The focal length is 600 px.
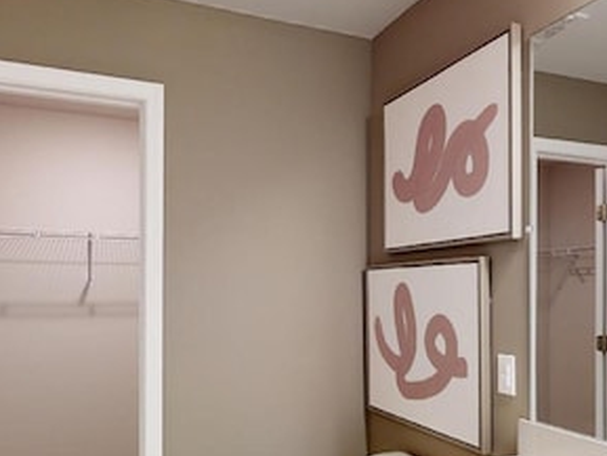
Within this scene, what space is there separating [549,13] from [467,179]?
0.50 m

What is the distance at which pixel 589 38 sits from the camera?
159 cm

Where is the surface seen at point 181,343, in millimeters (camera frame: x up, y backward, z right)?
(-436, -2186, -445)

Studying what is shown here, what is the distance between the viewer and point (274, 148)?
2406mm

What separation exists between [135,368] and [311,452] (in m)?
1.81

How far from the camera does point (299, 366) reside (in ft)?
7.69

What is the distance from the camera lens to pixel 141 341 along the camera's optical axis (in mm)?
2151

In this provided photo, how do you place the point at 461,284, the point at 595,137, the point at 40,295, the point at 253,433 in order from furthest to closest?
1. the point at 40,295
2. the point at 253,433
3. the point at 461,284
4. the point at 595,137

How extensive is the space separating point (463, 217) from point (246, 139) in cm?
92

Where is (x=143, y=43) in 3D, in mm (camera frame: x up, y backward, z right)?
(646, -2284, -567)

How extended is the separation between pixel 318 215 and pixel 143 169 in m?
0.69

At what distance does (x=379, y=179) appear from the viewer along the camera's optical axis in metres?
2.47

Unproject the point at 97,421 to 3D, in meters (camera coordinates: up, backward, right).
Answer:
(-1.22, -3.65, -1.27)

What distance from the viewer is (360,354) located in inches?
96.6

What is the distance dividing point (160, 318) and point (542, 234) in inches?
52.2

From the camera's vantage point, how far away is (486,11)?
192 centimetres

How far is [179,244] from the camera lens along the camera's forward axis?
2.23 metres

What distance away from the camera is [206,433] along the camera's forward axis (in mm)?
2175

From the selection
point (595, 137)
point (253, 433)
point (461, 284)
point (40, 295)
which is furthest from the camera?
point (40, 295)

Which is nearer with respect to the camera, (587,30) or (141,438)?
(587,30)

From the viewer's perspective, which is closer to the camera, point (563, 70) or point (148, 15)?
point (563, 70)

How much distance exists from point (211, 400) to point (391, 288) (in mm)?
802

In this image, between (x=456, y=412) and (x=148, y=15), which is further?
(x=148, y=15)
